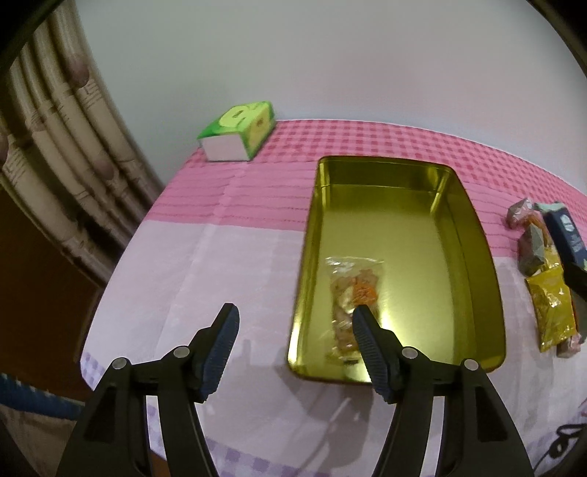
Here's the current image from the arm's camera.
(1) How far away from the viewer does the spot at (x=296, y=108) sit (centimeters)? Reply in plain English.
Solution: The estimated depth of the spot at (x=296, y=108) from the camera is 40.6 centimeters.
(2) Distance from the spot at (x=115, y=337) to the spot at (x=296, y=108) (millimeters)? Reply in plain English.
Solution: Taking depth into account, the spot at (x=296, y=108) and the spot at (x=115, y=337) are 514 millimeters apart.
